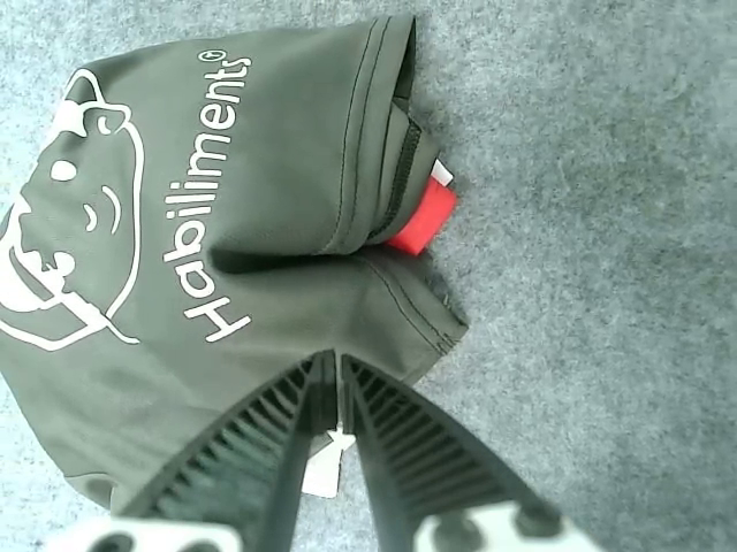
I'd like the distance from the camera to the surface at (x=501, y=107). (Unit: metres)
I'd estimate 0.266m.
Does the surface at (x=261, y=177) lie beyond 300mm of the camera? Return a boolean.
False
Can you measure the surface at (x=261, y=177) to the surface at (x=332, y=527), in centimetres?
It's about 19.5cm.
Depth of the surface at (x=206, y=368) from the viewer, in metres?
Depth: 0.212m.
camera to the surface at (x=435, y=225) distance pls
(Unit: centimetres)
Close to 25.2cm.
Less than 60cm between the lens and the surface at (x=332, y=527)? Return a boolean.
True
